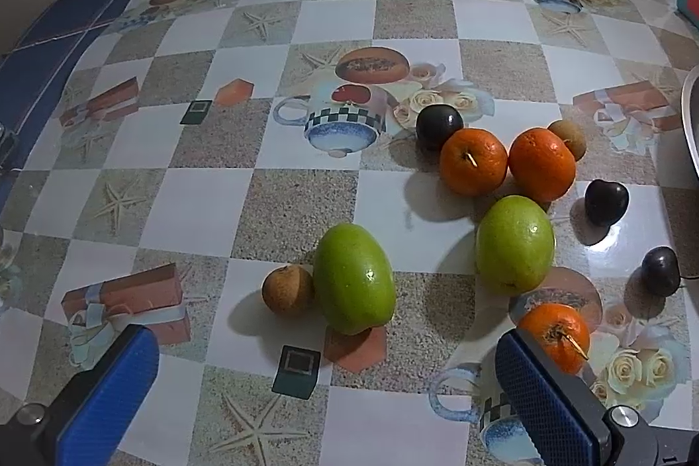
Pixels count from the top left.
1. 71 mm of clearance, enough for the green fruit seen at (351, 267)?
yes
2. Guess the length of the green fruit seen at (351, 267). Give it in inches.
Somewhere around 2.0 in.
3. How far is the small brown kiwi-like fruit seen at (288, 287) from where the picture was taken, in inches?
It's about 7.3 in away.
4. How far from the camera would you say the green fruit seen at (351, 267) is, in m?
That's 0.174 m.
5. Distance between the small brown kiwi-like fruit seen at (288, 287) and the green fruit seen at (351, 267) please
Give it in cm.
Just about 3.3 cm.
